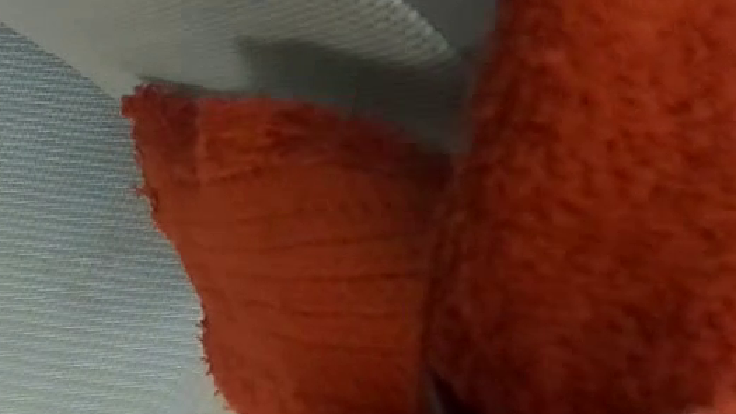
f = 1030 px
1. Which of the spot at 83,386 or the spot at 386,66 is the shorter distance from the camera?
A: the spot at 83,386
B: the spot at 386,66
B
2. What's the depth of the spot at 18,329 in this frame?
A: 0.390 m
B: 0.648 m
B
3. the spot at 184,322 further than 2 m from cam
A: Yes
B: No
B
4. Report the depth value at the spot at 93,239.
A: 0.334 m
B: 1.242 m
C: 0.644 m
C
